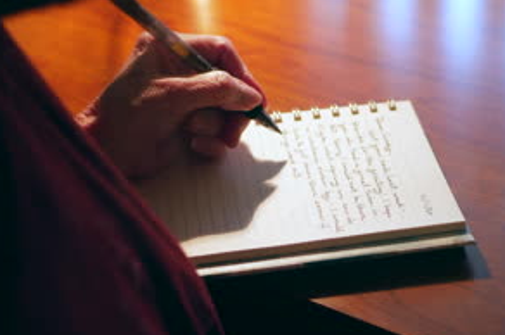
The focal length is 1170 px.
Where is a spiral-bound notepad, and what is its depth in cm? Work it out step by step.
Position in the image: (312, 194)
Edge pixels: (156, 211), (443, 176)
Size in pixels = √((443 − 156)² + (211 − 176)²) = 289 px
Real size ≈ 17.7 cm
Depth = focal length × real size / size in pixels = 1170 × 17.7 / 289 = 71.7 cm
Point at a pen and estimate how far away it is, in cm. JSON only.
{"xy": [175, 44], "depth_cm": 76.0}
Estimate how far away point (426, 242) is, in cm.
68.2
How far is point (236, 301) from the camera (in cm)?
68.3
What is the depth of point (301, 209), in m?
0.702
